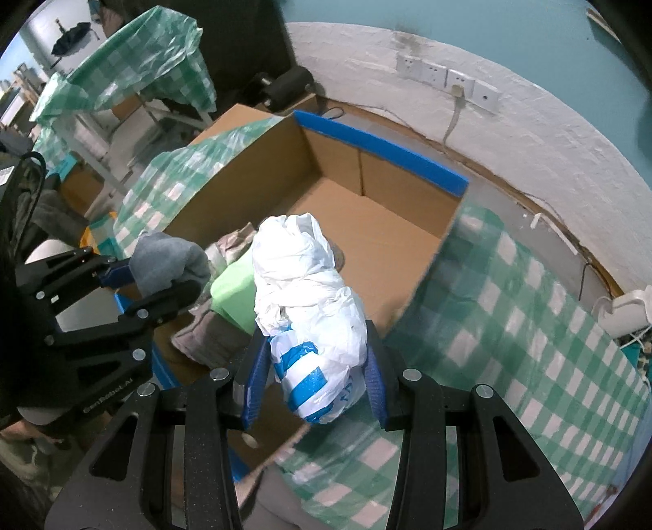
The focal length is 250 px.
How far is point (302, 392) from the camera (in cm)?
8.5
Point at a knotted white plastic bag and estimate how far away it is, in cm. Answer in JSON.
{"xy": [313, 317], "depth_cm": 9.4}
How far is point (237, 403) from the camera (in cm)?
6.8
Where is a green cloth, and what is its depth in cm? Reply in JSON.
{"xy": [487, 315], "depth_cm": 22.5}
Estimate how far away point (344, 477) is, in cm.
19.0
